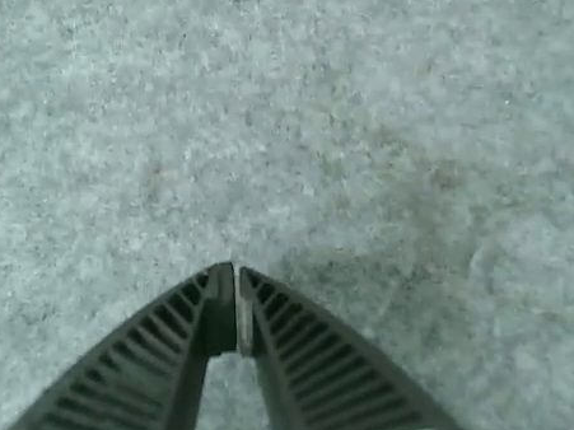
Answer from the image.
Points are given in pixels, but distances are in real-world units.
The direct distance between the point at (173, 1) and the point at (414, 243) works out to 14.1 cm.
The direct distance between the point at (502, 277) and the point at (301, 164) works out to 7.6 cm.
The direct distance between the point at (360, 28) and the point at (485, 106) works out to 5.9 cm.
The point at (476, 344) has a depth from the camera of 17.9 cm.
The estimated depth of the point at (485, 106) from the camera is 21.7 cm.
